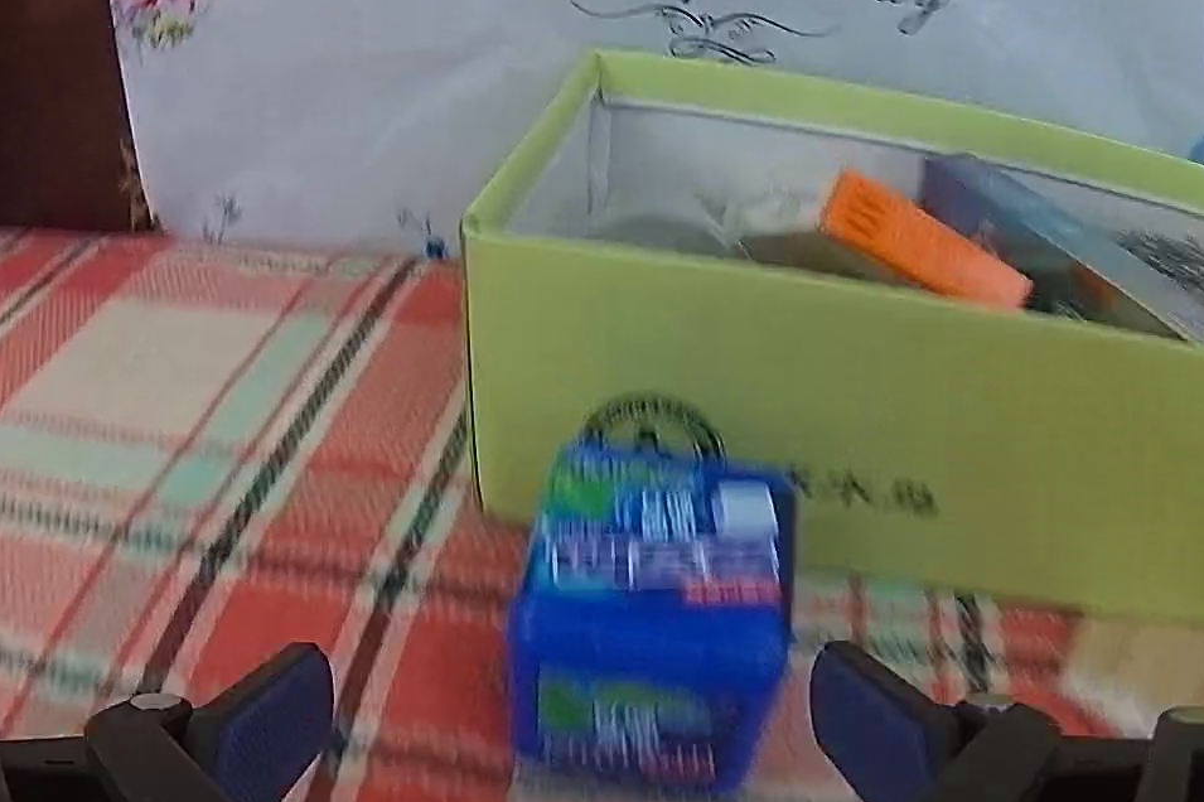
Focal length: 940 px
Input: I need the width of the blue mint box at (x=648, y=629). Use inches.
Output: 2.1
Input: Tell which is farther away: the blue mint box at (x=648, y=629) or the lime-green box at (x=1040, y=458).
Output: lime-green box
